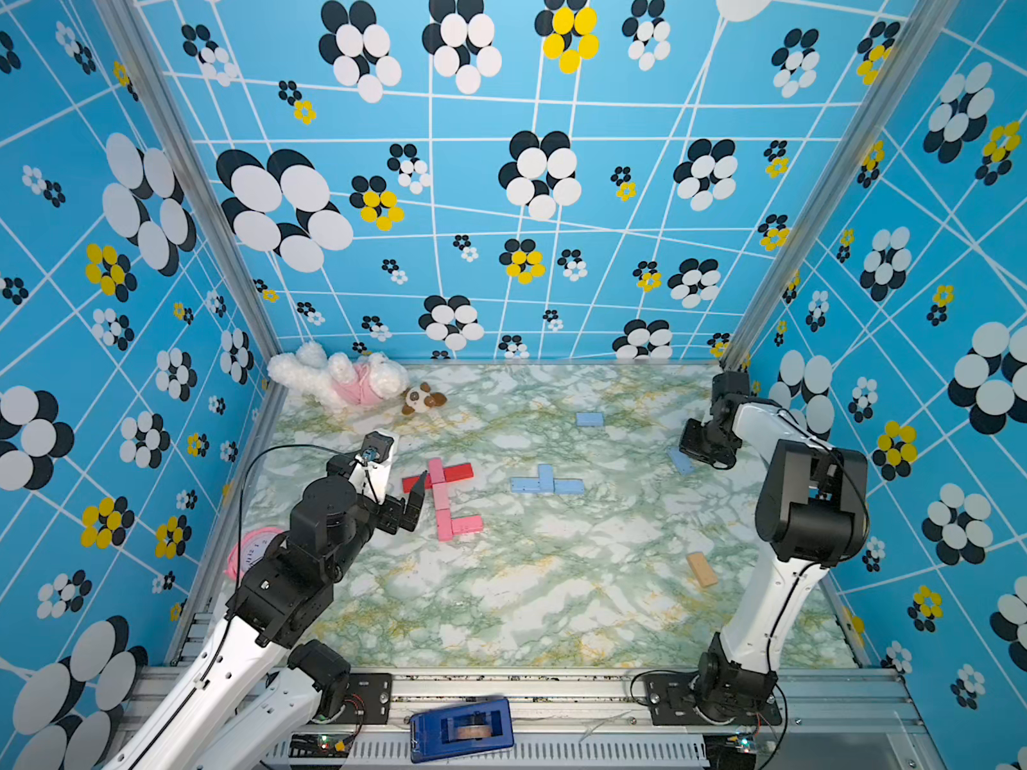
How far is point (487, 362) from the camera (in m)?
1.236
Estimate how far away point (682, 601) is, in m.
0.847
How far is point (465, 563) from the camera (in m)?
0.898
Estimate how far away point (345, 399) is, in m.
1.071
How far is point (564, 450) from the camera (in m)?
1.060
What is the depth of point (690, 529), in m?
0.941
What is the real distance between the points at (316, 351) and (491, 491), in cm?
55.8
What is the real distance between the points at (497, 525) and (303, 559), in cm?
49.6
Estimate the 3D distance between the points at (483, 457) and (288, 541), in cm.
57.2
